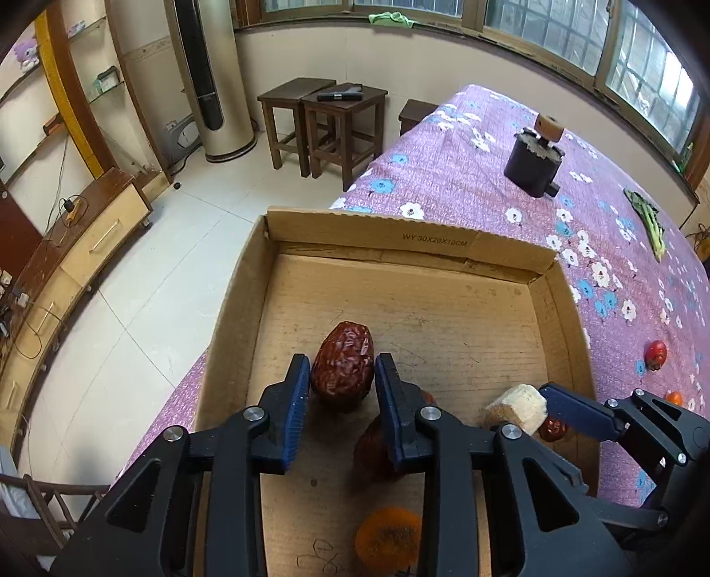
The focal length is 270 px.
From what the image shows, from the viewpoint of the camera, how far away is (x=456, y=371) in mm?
142

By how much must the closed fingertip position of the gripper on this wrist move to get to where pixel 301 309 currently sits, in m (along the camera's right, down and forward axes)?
(-0.022, -0.024, 0.024)

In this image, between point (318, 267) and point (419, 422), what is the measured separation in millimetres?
115

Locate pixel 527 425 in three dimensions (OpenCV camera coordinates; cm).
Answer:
(9.0, 6.5, 9.8)

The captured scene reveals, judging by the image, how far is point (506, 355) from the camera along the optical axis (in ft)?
0.49

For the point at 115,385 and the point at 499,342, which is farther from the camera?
the point at 115,385

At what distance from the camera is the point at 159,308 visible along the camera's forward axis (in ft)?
3.35

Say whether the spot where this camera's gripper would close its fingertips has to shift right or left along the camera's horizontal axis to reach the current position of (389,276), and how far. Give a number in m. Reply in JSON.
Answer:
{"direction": "right", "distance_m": 0.030}

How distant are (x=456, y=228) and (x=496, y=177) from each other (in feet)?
0.54

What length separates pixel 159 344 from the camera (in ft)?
3.09

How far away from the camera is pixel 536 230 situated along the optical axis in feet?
0.68

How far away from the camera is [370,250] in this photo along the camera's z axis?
0.16 meters

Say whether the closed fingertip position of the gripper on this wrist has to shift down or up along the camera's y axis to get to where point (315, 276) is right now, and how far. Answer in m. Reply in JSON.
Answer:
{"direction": "up", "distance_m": 0.044}

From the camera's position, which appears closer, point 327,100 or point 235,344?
point 235,344

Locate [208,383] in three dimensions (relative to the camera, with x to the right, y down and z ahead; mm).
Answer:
(-54, 37, 97)

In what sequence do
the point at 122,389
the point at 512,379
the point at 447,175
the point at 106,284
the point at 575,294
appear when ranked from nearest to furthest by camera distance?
the point at 512,379, the point at 575,294, the point at 447,175, the point at 122,389, the point at 106,284

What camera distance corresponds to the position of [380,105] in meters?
1.12

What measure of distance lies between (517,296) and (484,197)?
105mm

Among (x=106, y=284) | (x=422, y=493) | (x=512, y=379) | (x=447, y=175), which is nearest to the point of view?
(x=422, y=493)

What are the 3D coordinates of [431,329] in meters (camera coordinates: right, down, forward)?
(0.053, 0.022, 0.154)

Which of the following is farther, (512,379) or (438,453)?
(512,379)

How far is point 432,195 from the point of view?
21.4 cm

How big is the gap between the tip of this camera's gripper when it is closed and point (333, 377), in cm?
2.5

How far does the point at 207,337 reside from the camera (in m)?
0.97

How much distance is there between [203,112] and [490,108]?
1.58 m

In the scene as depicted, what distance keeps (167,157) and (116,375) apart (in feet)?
4.74

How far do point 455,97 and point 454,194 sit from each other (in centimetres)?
32.1
